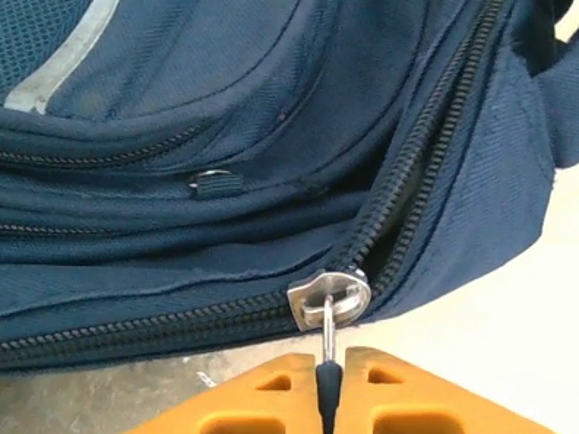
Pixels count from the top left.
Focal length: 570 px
Query: For my depth test, please say which of the spot at (512, 428) and the spot at (244, 311) is the farther object.
Result: spot at (244, 311)
Query: How far off is the spot at (480, 177) from the spot at (214, 360), in m? No need to be exact.
Result: 0.12
Query: Find the distance between the spot at (214, 360) and the camera. Give it in m. No need to be exact.
Result: 0.20
Query: Estimate the distance from the camera to the spot at (468, 199). Give it in m. No need to be exact.
Result: 0.11
Query: So how far is the spot at (244, 311) from the spot at (512, 428), in m? No need to be exact.
Result: 0.05
Query: Where along the depth axis is the spot at (515, 282), counting from the camera, in m? No need to be exact.
Result: 0.23
Query: How long would a straight line from the spot at (515, 282) to the spot at (468, 199) be, in m? No need to be exact.
Result: 0.13
Query: Depth reading at the spot at (461, 32), in m? No need to be exact.
Result: 0.12
